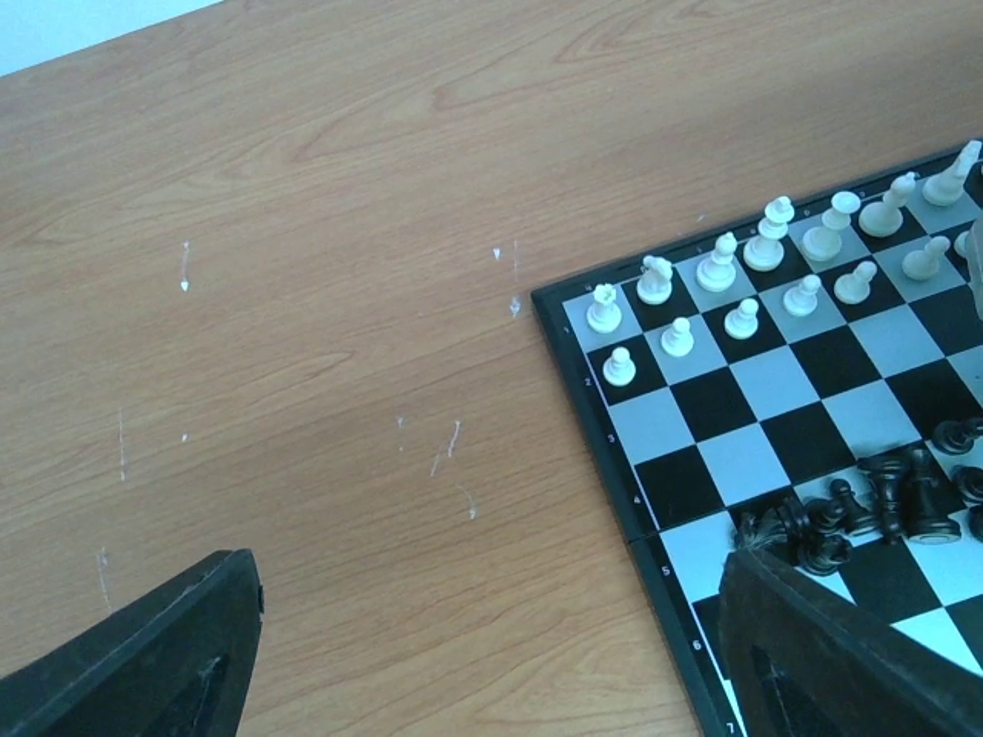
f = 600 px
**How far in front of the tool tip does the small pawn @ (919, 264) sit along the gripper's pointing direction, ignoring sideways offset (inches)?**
8.6 inches

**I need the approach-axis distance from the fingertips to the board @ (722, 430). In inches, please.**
6.9 inches

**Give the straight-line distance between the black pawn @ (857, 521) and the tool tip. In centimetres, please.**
21.8 centimetres

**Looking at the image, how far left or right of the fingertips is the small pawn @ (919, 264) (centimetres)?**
21.2 centimetres to the right

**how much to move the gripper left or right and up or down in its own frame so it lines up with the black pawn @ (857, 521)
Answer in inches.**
6.0 inches to the right; 3.5 inches down

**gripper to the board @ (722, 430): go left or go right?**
Right

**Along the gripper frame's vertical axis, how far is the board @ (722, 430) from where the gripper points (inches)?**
2.9 inches down

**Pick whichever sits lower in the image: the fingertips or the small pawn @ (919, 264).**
The fingertips

